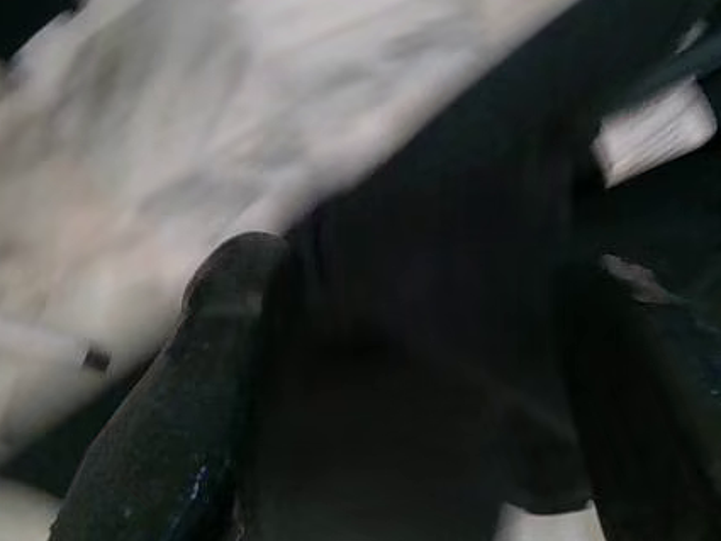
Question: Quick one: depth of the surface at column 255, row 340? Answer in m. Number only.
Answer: 0.072

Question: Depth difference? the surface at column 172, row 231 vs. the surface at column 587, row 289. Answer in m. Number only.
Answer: 0.862

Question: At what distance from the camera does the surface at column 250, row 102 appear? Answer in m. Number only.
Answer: 0.956

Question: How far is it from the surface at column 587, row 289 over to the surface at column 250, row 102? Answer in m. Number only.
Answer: 0.920

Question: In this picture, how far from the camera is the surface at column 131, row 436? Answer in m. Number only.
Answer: 0.061

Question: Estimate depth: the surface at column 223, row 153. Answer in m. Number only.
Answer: 0.952

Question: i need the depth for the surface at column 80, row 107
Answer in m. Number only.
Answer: 1.039

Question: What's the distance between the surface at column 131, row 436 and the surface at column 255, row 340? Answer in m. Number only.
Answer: 0.016

